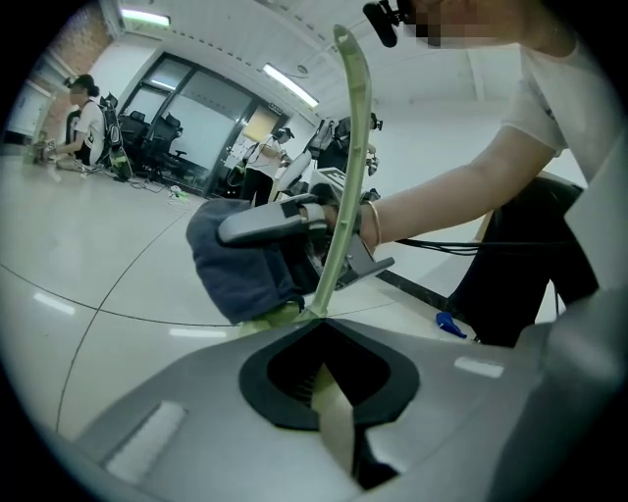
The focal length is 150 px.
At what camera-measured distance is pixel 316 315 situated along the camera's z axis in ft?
0.405

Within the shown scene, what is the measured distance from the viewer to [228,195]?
9.091 ft

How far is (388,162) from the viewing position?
171.6 cm

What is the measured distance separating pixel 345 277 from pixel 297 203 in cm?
9.0

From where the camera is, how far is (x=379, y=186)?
1744 millimetres

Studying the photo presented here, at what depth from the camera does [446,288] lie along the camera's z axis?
1.031 metres

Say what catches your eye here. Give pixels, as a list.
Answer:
- cloth [235,269]

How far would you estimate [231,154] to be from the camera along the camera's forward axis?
2.504 m

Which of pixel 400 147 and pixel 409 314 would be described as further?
pixel 400 147

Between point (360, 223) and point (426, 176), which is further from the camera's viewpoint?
point (426, 176)

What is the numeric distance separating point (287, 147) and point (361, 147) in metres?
3.621

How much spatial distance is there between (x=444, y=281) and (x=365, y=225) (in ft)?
4.656

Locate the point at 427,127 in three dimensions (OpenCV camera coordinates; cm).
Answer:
(144.6, -159.8, 135.8)

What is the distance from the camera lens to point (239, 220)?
127 mm

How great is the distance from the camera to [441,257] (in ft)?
3.692

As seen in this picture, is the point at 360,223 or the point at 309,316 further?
the point at 360,223

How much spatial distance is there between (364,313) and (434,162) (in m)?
1.858

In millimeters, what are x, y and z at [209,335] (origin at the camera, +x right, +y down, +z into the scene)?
(-156, 126, 167)
